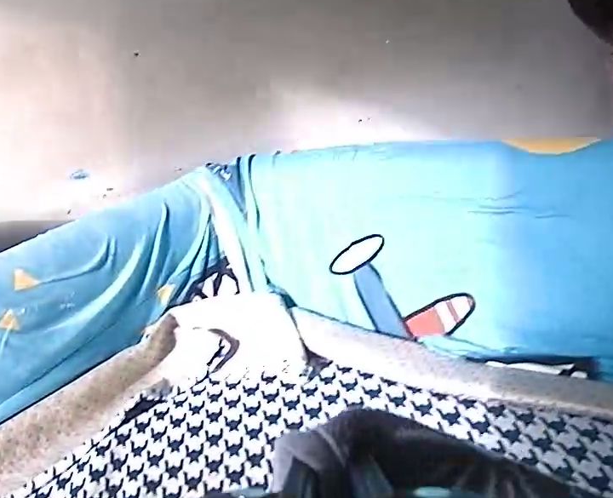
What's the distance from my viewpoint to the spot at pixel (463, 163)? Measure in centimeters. 51.4
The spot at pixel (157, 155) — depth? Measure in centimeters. 98.6
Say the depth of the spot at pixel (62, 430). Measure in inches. 19.9
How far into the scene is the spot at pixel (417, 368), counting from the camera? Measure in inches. 19.6
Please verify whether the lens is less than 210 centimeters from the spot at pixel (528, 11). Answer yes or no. yes
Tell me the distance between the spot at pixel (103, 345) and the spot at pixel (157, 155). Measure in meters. 0.494
